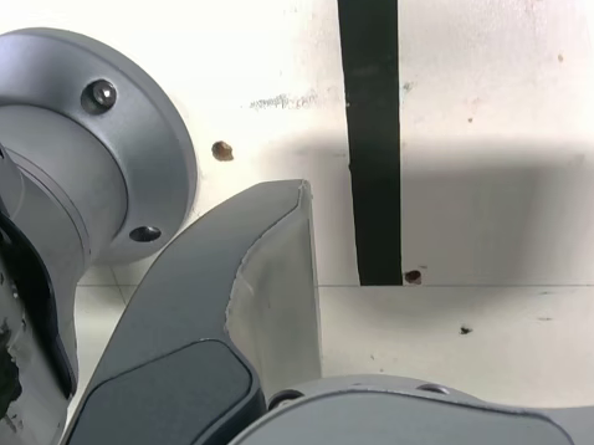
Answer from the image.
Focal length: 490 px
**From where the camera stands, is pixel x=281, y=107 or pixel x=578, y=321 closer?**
pixel x=281, y=107

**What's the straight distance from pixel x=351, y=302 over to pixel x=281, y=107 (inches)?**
roughly 4.1 inches

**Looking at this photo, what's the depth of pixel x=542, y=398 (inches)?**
roughly 10.2 inches

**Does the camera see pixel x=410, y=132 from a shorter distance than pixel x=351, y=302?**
yes

